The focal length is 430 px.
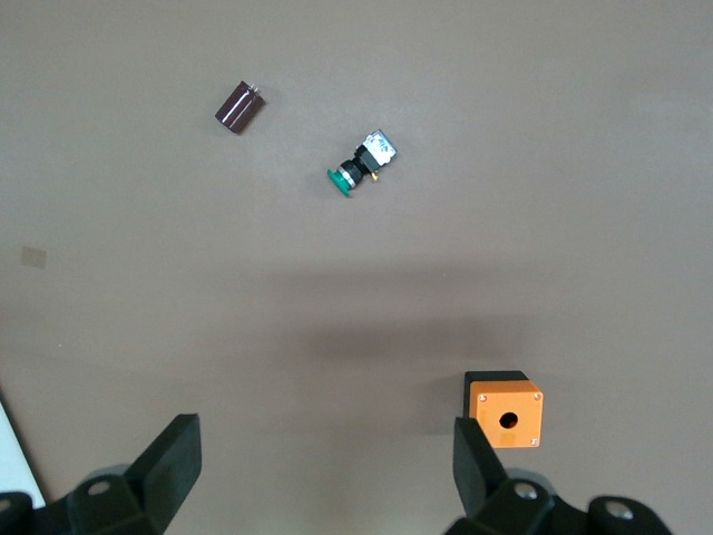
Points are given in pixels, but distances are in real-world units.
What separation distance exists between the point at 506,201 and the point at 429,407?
0.283 metres

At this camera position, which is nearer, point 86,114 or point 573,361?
point 86,114

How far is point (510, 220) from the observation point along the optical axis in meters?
0.526

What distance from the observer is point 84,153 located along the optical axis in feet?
1.674

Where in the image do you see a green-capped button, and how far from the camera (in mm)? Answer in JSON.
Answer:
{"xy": [363, 163], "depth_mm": 490}

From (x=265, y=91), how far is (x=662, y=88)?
46.3 cm

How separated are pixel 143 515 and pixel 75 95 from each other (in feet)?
1.829

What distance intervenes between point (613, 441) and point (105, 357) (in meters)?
0.687

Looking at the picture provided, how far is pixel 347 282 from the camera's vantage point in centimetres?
54.0

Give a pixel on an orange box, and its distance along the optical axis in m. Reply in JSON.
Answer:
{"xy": [506, 411], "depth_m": 0.505}

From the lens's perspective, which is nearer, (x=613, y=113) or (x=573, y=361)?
(x=613, y=113)

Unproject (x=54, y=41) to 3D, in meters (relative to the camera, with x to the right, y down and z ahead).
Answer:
(-0.349, -0.260, 0.488)

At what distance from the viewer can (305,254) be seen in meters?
0.533

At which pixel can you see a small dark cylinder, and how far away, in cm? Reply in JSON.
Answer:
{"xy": [240, 106], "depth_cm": 47.9}

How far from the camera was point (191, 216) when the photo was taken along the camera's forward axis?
52.4 centimetres

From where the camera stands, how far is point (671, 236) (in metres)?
0.531

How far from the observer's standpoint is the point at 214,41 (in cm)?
48.8

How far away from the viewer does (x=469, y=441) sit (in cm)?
12.9

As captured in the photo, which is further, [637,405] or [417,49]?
[637,405]

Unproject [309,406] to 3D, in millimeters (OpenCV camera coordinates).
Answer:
(-66, 181, 570)
